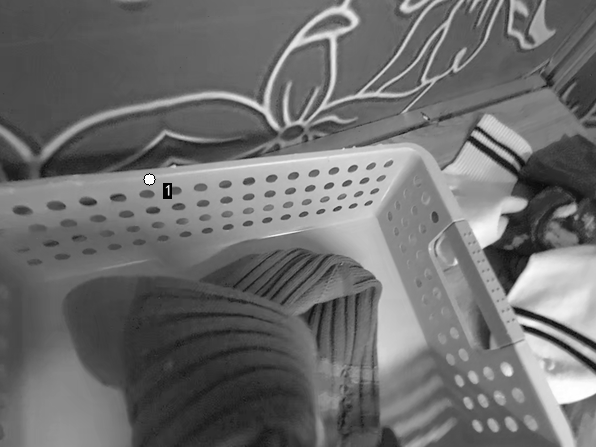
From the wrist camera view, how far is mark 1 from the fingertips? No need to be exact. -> Right now, mark 1 is 16 cm from the gripper tips.
